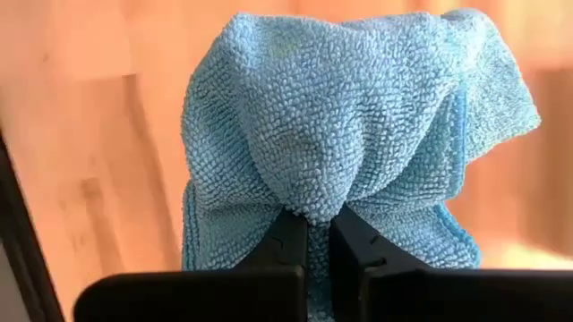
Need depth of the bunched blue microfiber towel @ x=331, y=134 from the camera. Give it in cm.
8.6cm
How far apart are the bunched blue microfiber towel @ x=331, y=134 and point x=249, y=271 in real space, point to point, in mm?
56mm
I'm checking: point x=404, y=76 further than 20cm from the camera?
no
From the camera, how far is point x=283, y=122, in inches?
3.4in
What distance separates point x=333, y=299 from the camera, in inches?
3.3in
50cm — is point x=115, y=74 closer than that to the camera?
yes
